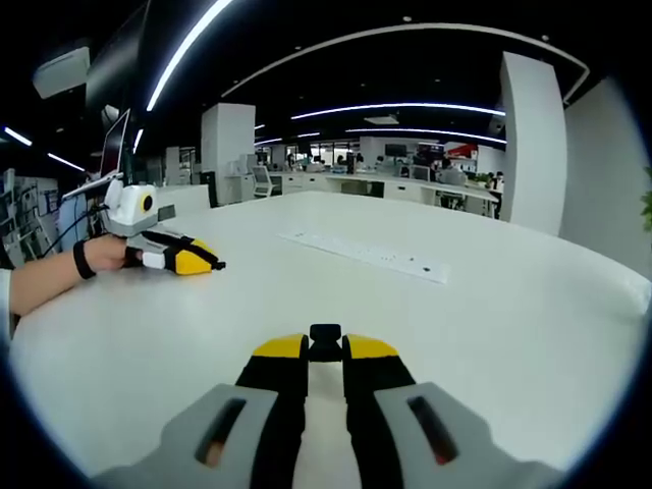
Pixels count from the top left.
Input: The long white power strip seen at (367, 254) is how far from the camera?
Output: 320 millimetres
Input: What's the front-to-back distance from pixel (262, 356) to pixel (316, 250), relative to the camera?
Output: 239 millimetres
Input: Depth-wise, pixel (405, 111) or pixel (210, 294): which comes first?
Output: Pixel (210, 294)
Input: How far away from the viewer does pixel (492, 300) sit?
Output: 190 millimetres
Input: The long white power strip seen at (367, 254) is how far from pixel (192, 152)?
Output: 6255 millimetres
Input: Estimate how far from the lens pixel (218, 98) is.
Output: 3558 millimetres
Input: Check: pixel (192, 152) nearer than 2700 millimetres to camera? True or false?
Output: False
